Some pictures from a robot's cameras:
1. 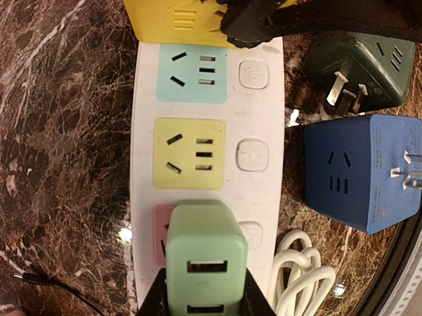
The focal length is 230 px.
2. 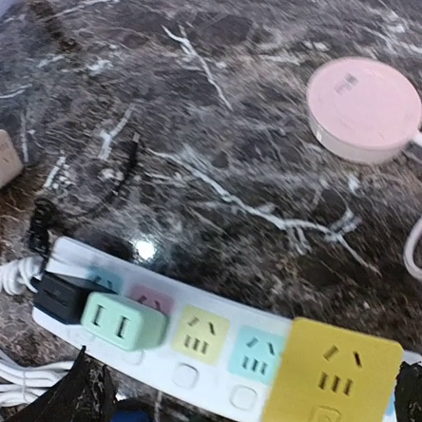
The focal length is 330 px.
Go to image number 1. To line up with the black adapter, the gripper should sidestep right.
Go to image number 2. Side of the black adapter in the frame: left.
